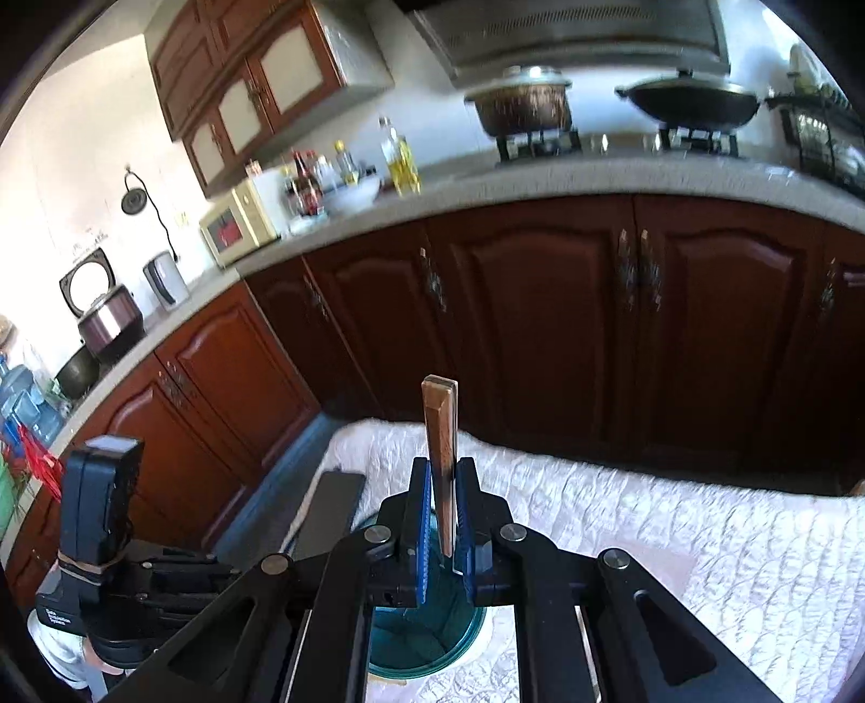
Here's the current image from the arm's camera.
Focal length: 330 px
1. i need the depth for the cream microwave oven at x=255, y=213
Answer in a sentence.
Looking through the camera, the cream microwave oven at x=255, y=213 is about 1019 millimetres away.
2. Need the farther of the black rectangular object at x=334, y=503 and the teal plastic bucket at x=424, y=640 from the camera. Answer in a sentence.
Of the pair the black rectangular object at x=334, y=503 and the teal plastic bucket at x=424, y=640, the one farther out is the black rectangular object.
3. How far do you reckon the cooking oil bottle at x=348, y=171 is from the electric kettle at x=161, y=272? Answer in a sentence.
The distance separating the cooking oil bottle at x=348, y=171 and the electric kettle at x=161, y=272 is roughly 786 millimetres.
